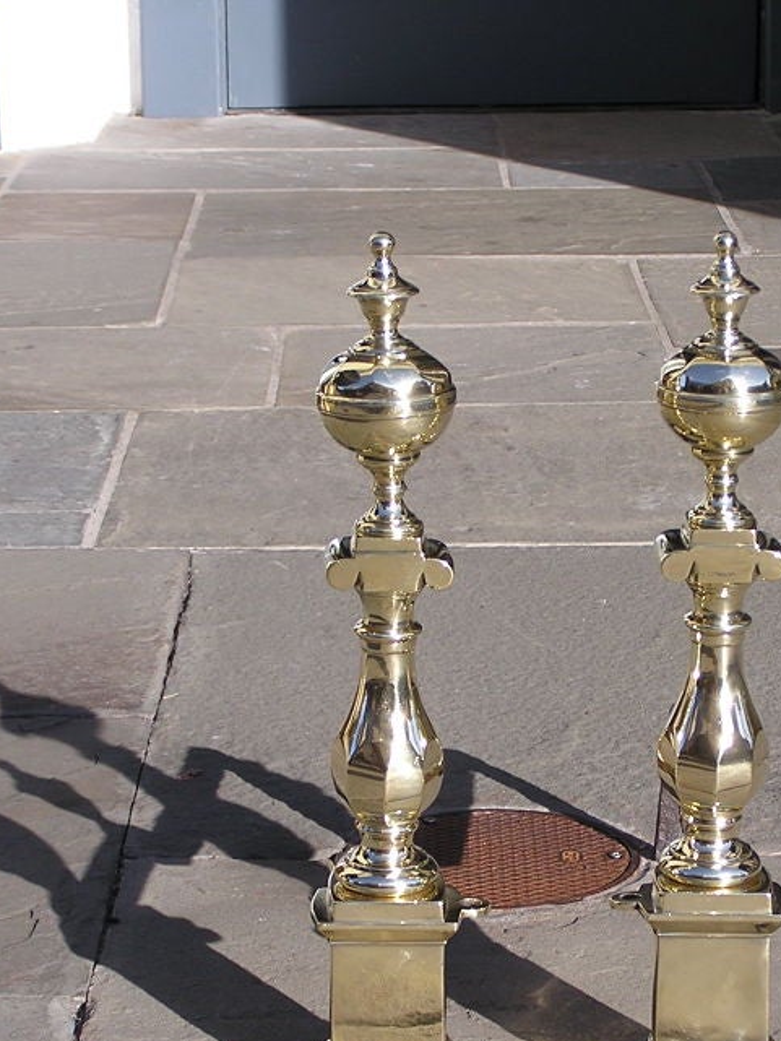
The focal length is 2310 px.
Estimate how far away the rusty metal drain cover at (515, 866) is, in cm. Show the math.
Edge pixels: (430, 856), (640, 857)
Physical span ~ 37.3 cm
Span in pixels = sqrt((640 - 430)**2 + (857 - 856)**2) = 210 px
Depth = focal length * physical span / span in pixels = 2310 * 37.3 / 210 = 410.3 cm
